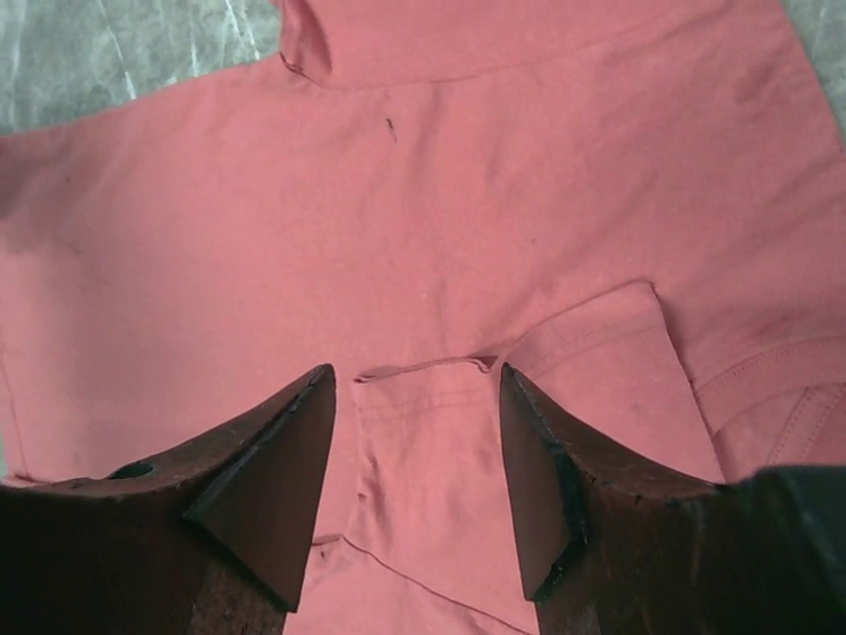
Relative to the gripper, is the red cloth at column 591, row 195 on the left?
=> nope
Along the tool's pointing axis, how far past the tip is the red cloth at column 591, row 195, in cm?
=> 11 cm
